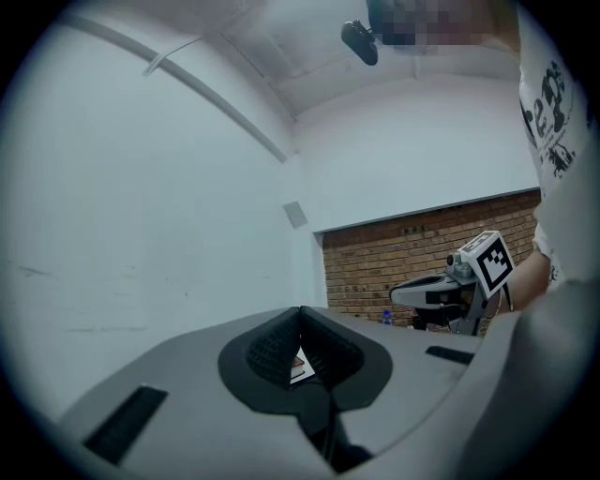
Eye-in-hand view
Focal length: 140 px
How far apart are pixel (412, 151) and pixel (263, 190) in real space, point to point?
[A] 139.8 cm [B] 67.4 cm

A

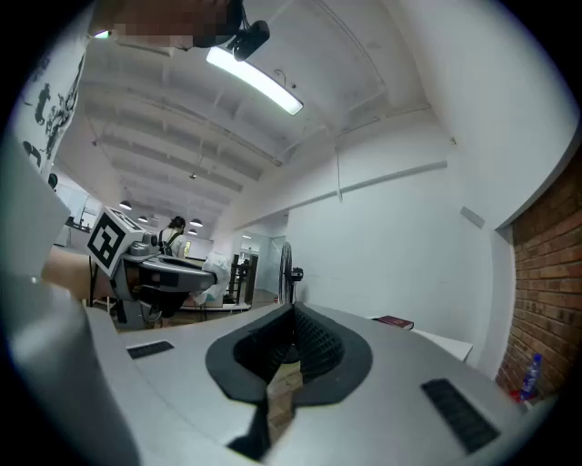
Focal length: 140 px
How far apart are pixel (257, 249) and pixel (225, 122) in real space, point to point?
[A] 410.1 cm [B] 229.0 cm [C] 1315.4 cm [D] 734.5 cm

A

